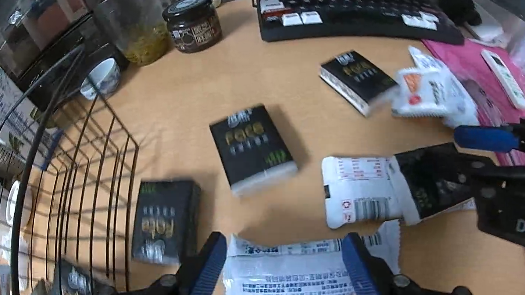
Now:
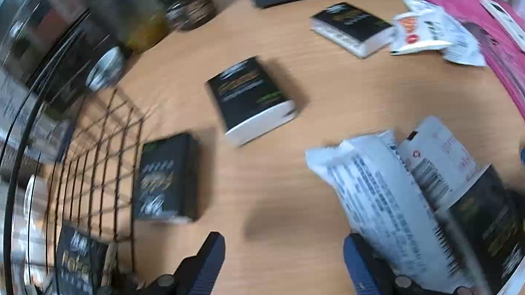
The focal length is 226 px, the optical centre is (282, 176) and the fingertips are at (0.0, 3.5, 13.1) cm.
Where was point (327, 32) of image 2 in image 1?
[334, 83]
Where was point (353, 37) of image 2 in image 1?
[359, 95]
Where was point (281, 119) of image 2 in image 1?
[284, 178]
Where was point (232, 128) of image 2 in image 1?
[236, 182]
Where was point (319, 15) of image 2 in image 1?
[328, 65]
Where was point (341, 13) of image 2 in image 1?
[350, 65]
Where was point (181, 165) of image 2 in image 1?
[183, 215]
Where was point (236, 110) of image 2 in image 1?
[241, 163]
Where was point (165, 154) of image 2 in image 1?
[167, 200]
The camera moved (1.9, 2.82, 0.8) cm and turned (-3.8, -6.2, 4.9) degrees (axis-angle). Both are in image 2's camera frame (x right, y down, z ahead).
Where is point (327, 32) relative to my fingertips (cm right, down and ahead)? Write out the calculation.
In image 1: (334, 83)
Lens distortion: too large to triangulate
Depth ≈ 16.9 cm
Right of the camera ≈ 4.0 cm
Down from the camera ≈ -12.9 cm
From the fingertips = (right, down, depth) - fingertips = (4.0, -12.9, 16.9) - (0.0, 3.5, 13.1) = (4.0, -16.4, 3.8) cm
If I closed now, would that point be between the fingertips? no
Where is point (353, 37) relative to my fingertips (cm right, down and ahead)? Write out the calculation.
In image 1: (359, 95)
Lens distortion: too large to triangulate
Depth ≈ 15.0 cm
Right of the camera ≈ 5.7 cm
Down from the camera ≈ -11.1 cm
From the fingertips = (right, down, depth) - fingertips = (5.7, -11.1, 15.0) - (0.0, 3.5, 13.1) = (5.7, -14.6, 1.9) cm
If I closed now, would that point be between the fingertips? no
